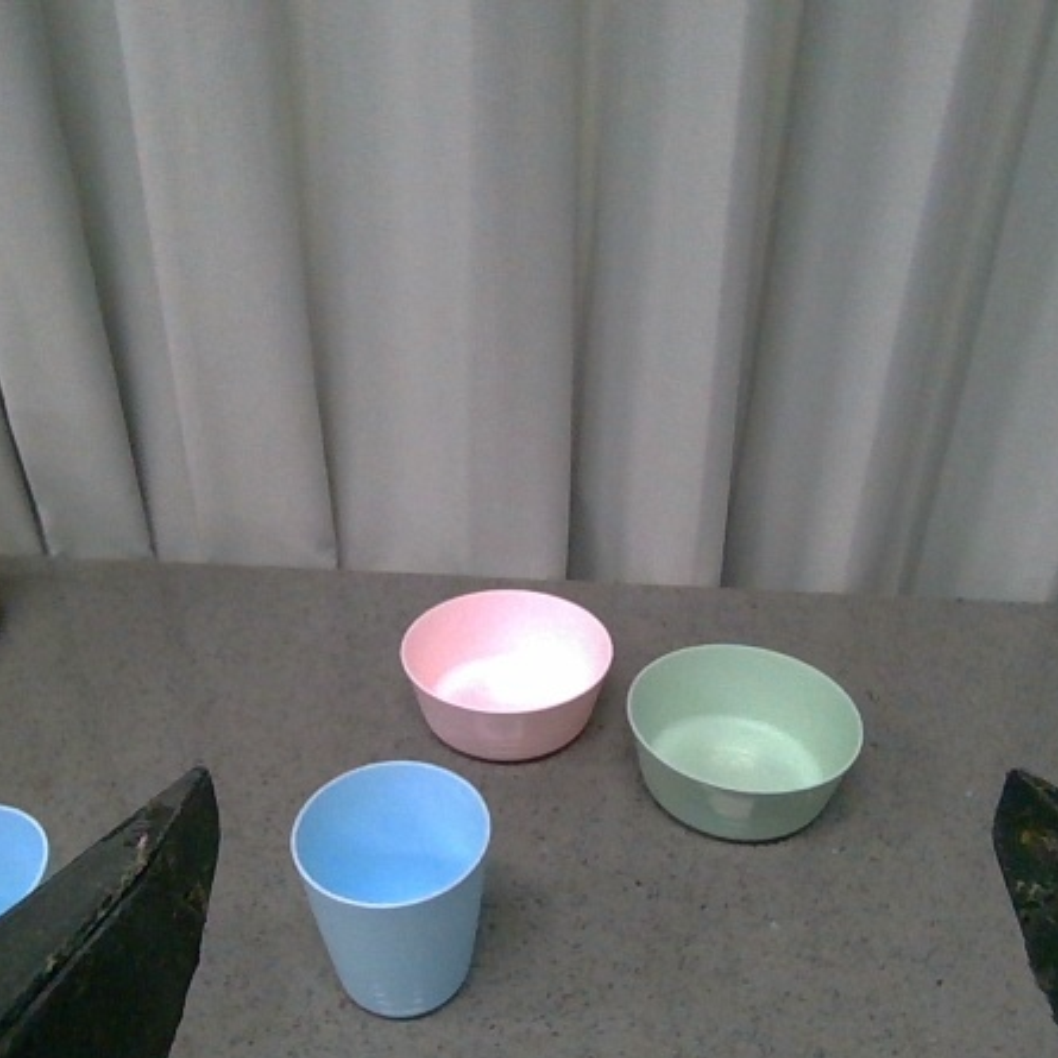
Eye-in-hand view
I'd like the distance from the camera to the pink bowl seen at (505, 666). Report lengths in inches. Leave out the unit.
23.1
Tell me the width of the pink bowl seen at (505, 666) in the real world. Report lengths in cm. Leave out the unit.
11.2
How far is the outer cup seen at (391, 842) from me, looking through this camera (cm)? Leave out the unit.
41.0
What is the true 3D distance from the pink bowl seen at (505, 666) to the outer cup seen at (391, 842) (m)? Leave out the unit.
0.192
